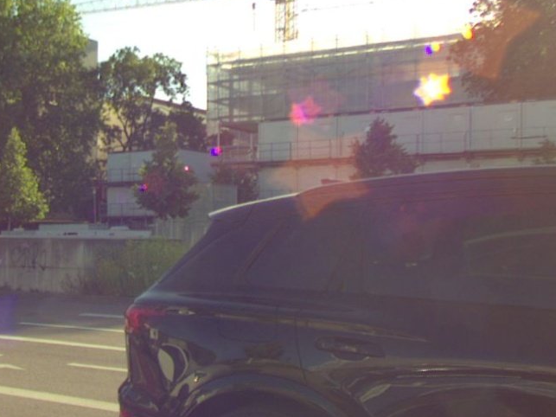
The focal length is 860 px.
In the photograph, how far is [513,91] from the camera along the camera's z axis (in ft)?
191

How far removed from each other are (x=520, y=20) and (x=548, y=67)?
329 cm

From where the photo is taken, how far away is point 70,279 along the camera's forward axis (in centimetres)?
1601

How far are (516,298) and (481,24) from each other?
65.0 metres

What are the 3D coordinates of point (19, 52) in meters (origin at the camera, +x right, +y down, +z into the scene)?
(-23.34, -13.95, 75.85)

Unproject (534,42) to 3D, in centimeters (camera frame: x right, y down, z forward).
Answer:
(1496, -985, 5892)

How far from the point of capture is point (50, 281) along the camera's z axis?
16323mm

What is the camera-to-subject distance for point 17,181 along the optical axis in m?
38.9

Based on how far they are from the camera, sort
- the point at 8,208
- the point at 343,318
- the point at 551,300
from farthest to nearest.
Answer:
the point at 8,208 → the point at 343,318 → the point at 551,300

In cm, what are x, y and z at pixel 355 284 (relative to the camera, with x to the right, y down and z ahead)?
(26, 27, 330)

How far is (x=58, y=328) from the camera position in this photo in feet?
39.3

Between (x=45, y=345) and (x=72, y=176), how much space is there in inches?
2646

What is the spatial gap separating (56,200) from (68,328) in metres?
67.3

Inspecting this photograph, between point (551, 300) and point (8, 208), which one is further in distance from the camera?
point (8, 208)

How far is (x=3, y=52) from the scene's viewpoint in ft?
245

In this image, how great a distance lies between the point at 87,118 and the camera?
7806 cm

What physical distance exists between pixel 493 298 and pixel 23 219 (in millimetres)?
38137

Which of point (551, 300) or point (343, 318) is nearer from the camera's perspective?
point (551, 300)

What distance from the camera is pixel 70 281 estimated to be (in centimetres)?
1604

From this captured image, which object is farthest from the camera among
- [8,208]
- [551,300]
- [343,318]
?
[8,208]

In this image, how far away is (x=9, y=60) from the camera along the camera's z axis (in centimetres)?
7519

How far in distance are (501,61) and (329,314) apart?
2603 inches
